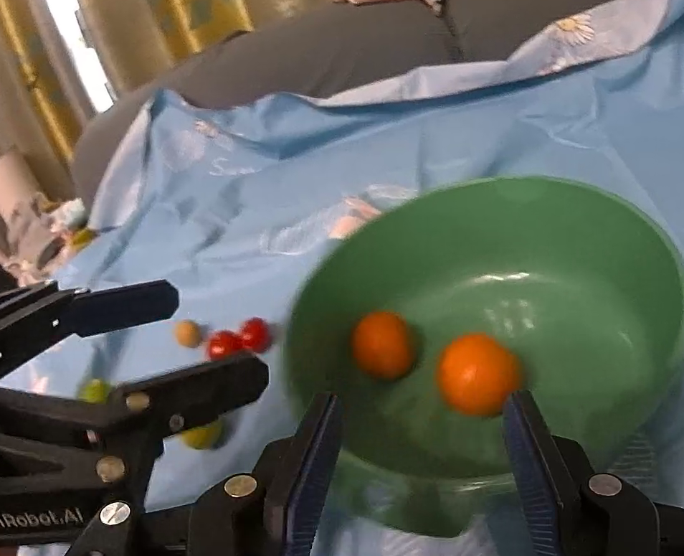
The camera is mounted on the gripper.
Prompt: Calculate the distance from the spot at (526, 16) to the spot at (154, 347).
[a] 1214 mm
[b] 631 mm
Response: [b]

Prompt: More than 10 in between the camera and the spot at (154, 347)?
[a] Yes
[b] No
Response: [a]

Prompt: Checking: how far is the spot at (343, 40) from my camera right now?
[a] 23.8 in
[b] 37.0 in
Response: [a]

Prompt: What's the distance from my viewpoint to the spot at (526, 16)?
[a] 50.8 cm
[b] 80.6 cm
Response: [a]

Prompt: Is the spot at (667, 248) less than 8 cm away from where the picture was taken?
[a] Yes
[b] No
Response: [b]

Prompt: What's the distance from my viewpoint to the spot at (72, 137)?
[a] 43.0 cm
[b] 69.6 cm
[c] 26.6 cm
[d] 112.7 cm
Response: [d]

